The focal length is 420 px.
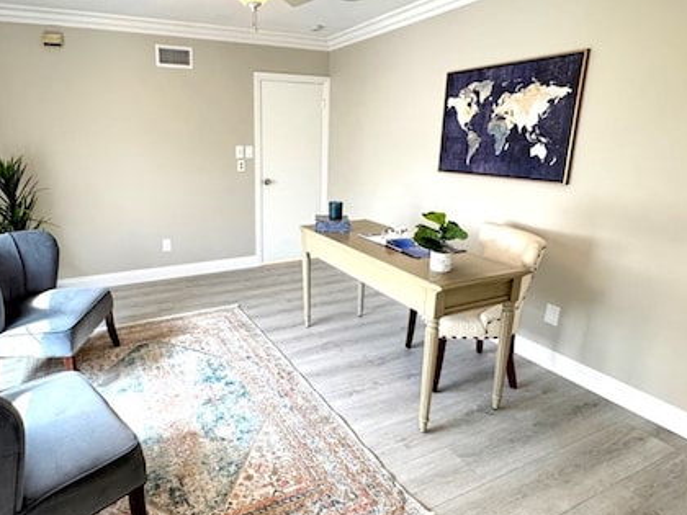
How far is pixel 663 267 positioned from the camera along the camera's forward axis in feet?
7.75

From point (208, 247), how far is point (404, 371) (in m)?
2.52

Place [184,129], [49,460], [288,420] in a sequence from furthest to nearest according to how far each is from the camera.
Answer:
1. [184,129]
2. [288,420]
3. [49,460]

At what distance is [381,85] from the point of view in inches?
154

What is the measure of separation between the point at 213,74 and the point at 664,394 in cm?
402

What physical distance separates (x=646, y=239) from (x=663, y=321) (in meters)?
0.41

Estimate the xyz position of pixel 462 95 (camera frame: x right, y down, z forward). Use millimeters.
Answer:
(804, -1159, 3156)

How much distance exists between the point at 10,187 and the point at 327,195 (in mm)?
3087

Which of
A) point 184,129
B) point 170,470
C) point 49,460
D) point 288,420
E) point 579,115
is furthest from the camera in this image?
point 184,129

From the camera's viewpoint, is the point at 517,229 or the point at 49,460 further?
the point at 517,229

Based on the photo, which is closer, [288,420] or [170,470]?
[170,470]

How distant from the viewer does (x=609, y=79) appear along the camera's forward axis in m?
2.44

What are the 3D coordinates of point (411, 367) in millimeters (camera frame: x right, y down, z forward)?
(390, 680, 2757)

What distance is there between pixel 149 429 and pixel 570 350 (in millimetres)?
2441

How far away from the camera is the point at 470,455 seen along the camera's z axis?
207 cm

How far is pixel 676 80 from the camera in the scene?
2.23 metres

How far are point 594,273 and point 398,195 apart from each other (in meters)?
1.70

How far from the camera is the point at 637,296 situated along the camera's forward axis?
8.13 feet

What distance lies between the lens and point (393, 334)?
3187mm

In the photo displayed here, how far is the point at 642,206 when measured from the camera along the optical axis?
2.41 m

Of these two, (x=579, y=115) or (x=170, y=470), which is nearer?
(x=170, y=470)

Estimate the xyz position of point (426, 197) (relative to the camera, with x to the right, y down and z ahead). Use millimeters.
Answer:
(637, -505, 3625)

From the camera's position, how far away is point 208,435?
6.53ft
